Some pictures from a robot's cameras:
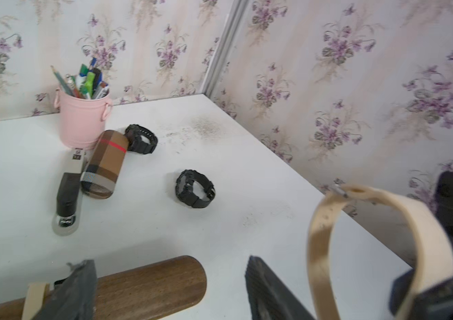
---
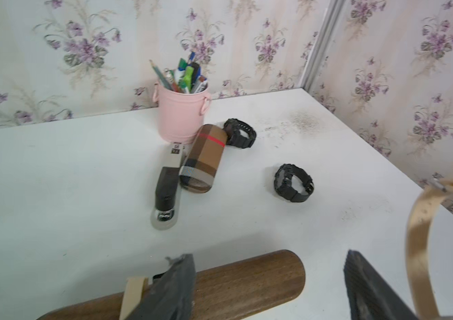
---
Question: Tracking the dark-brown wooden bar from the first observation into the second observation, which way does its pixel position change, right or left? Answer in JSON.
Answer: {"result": "right"}

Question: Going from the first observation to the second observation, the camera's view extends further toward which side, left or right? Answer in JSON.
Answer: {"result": "left"}

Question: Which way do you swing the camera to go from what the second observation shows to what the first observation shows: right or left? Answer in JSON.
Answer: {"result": "right"}

